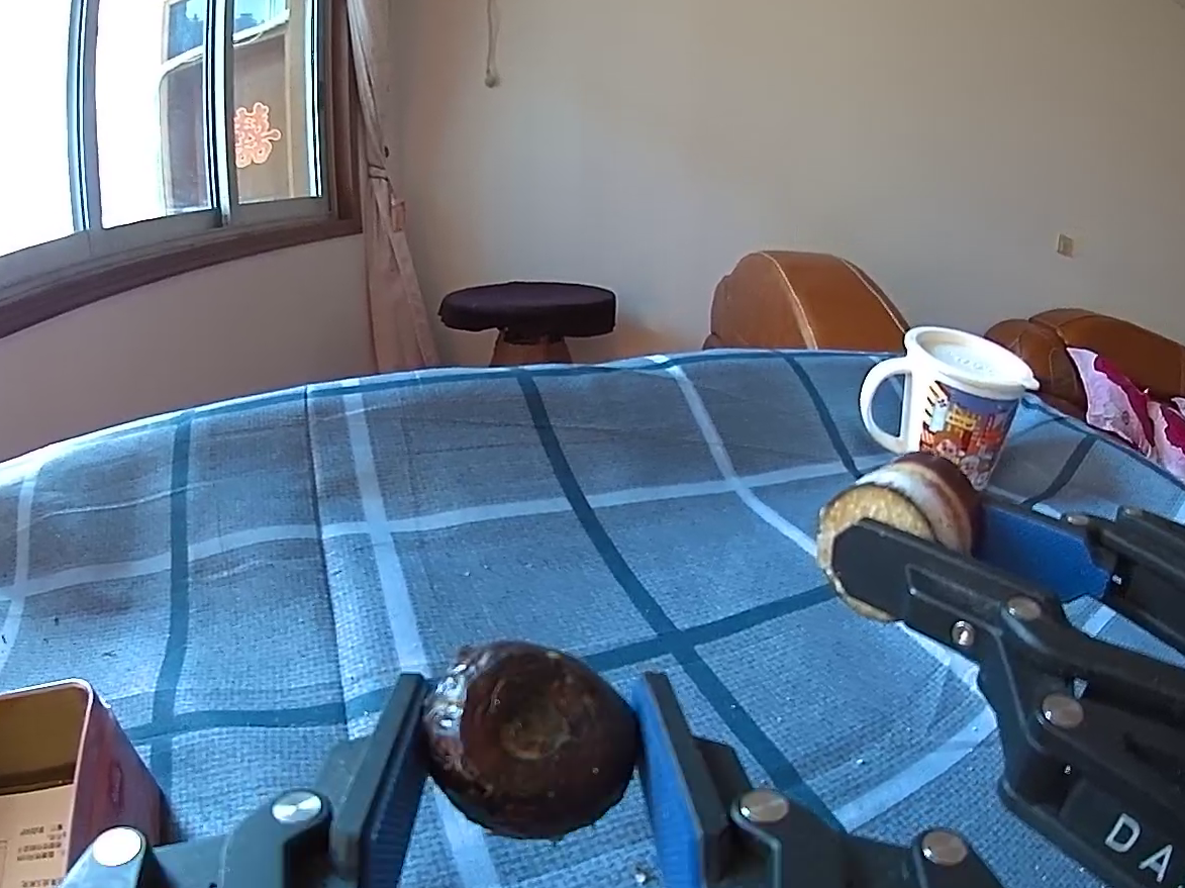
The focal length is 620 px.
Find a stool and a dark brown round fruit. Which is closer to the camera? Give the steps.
Stool: at (529, 316), depth ≈ 189.2 cm
Dark brown round fruit: at (529, 735), depth ≈ 10.0 cm
Compare the depths: 10.0 < 189.2
Answer: dark brown round fruit
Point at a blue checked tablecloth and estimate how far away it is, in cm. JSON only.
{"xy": [366, 550], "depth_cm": 28.1}
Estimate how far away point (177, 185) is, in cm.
125.6
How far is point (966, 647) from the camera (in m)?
0.093
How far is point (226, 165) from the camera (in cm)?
134.3
